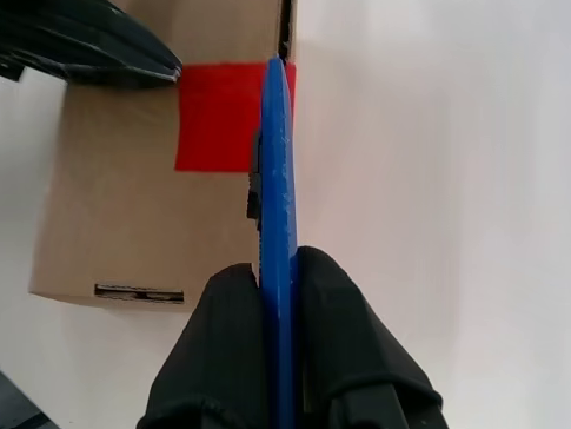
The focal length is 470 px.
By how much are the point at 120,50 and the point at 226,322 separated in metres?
0.120

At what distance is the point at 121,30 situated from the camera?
0.502ft

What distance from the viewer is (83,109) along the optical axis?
16.8cm

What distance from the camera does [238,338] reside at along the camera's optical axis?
0.064m

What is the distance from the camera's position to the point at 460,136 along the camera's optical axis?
225 mm

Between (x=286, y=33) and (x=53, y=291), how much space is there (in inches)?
4.93

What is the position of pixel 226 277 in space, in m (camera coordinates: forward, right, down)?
(0.080, -0.010, 0.011)

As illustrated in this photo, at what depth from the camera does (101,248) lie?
0.497 feet

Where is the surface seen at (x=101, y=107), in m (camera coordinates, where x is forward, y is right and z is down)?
(0.167, -0.067, -0.039)

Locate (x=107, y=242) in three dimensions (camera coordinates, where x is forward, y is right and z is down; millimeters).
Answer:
(152, -60, 9)

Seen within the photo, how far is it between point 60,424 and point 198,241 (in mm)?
131

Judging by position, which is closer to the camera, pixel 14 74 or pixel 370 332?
pixel 370 332

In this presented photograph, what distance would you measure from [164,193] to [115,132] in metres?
0.031

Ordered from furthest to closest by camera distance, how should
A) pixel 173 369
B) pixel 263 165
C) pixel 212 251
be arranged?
pixel 212 251 → pixel 263 165 → pixel 173 369

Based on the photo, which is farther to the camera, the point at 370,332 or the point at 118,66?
the point at 118,66

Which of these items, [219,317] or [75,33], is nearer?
[219,317]

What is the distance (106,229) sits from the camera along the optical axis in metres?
0.153

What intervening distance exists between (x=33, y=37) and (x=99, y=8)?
24 mm

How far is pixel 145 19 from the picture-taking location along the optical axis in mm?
175

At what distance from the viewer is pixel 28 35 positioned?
0.498 ft

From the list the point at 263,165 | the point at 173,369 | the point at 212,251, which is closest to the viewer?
the point at 173,369

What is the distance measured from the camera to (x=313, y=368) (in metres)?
0.063
